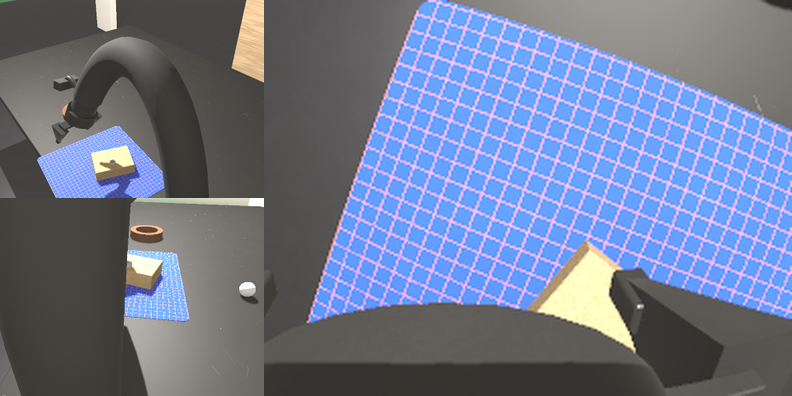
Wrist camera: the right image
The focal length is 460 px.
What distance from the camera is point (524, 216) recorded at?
0.843 ft

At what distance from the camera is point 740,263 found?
0.826 ft

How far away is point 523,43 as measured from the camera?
0.25 meters

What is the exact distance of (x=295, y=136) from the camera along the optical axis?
92.5 cm

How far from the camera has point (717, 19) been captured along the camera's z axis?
0.24 metres

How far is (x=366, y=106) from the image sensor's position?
910 millimetres

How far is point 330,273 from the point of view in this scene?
0.27m

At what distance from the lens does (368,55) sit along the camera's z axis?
90.1 centimetres

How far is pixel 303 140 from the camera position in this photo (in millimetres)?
925
